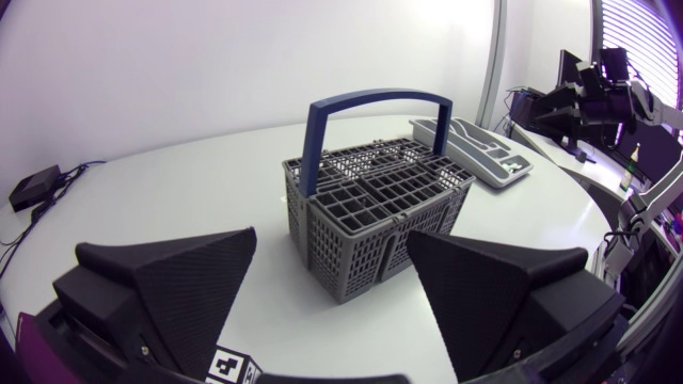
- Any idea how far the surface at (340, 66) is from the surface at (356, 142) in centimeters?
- 29.2 centimetres.
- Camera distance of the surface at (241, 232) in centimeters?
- 8.9 centimetres.
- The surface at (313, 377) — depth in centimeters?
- 17.5 centimetres.
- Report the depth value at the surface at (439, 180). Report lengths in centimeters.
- 27.5 centimetres.
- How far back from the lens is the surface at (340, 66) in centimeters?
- 76.1 centimetres.
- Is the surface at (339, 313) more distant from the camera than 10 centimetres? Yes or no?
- Yes.
